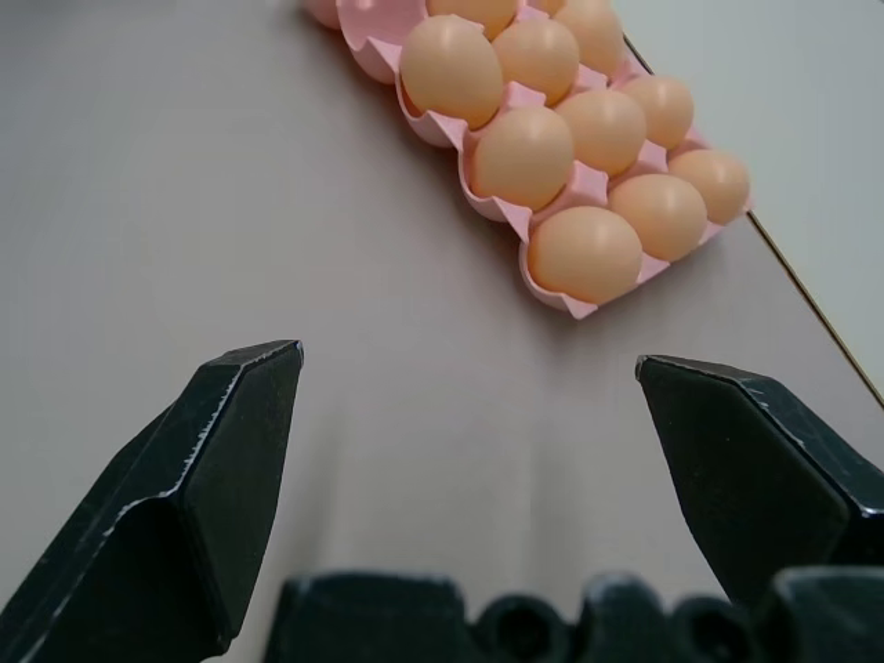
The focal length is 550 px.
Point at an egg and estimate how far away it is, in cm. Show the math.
Location: (449, 68)
Opposite edges: (402, 53), (503, 85)
Span in pixels = sqrt((503 - 402)^2 + (85 - 53)^2) = 106 px
True span ≈ 4.4 cm
Distance = focal length * true span / span in pixels = 550 * 4.4 / 106 = 22.8 cm
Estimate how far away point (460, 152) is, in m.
0.22
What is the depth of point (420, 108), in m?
0.23
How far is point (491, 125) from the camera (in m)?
0.23
